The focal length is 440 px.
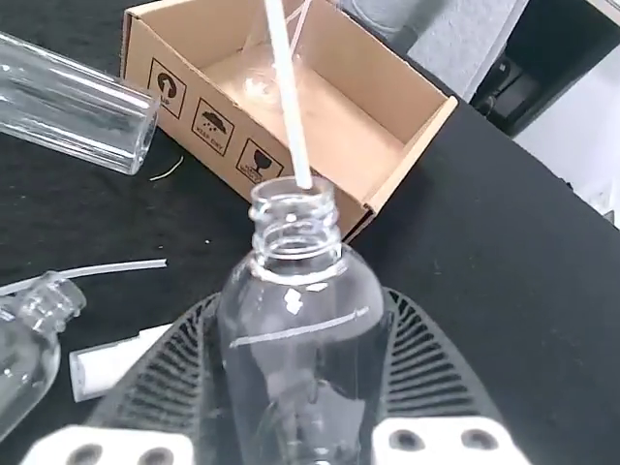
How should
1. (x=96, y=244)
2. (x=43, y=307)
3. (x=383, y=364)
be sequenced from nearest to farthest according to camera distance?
(x=383, y=364) < (x=43, y=307) < (x=96, y=244)

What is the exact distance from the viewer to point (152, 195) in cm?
21.6

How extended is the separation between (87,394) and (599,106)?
127.7cm

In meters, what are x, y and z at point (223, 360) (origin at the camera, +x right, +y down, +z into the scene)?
(-0.020, 0.032, 0.106)

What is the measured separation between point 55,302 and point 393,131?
257mm

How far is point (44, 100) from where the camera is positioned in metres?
0.19

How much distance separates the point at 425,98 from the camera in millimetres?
314

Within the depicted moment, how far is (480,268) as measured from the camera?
0.29 m

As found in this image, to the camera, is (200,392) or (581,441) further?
(581,441)

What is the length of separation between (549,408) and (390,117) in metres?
0.22

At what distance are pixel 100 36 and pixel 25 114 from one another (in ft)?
0.29

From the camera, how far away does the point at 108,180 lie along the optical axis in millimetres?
210

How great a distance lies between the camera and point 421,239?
284 millimetres

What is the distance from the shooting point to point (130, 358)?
16.0 cm

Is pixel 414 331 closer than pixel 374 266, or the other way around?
pixel 414 331

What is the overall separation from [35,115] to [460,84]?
1.518ft

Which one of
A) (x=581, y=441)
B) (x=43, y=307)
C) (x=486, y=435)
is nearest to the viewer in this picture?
(x=486, y=435)

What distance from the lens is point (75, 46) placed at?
245mm

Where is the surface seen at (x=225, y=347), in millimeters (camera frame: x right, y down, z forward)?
(-19, 29, 106)

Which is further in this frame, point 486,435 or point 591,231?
point 591,231

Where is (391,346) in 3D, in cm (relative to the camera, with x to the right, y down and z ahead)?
(2.0, 2.7, 10.0)

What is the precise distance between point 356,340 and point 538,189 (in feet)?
1.14

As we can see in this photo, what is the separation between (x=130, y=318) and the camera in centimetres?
18.1
